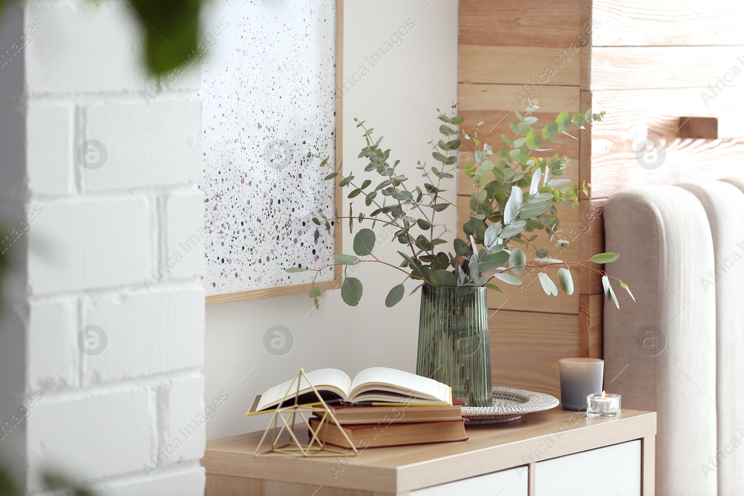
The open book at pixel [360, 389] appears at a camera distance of 1.64 m.
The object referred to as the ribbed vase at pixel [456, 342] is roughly 0.18 m long.
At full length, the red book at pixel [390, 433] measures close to 0.21 m.
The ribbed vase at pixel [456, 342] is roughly 0.11 m across.
